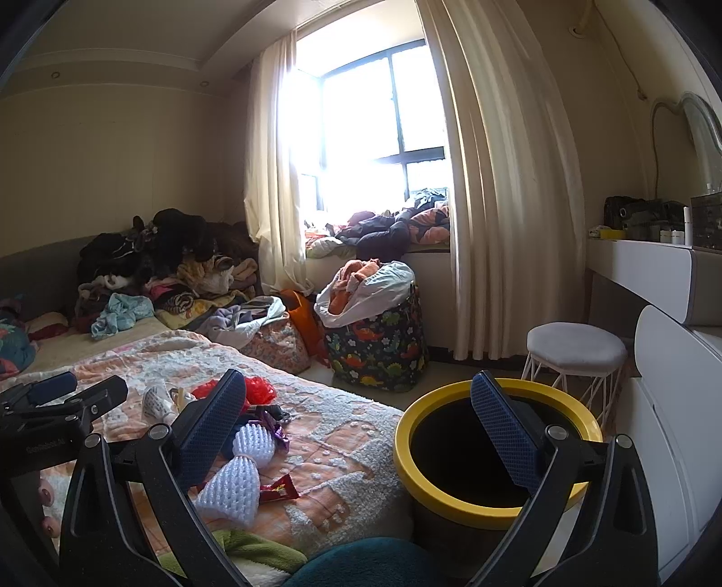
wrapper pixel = (280,488)
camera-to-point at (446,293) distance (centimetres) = 141
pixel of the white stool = (576,350)
